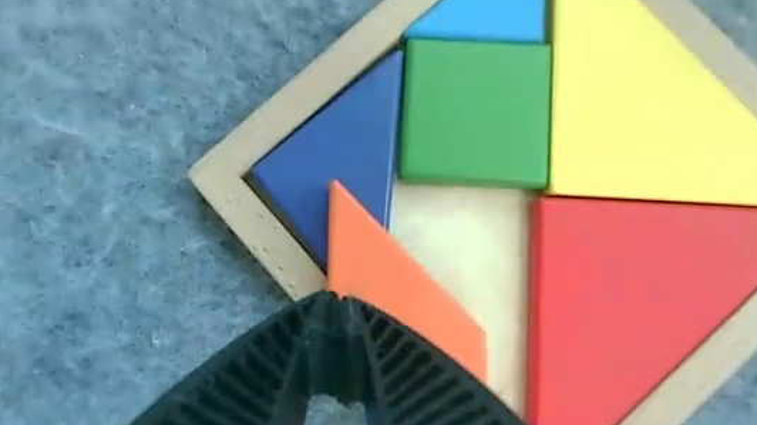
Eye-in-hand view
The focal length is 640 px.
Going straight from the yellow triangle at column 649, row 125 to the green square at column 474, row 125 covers 42 mm.
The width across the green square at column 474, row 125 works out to 35 mm.
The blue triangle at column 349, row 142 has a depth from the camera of 155 mm.
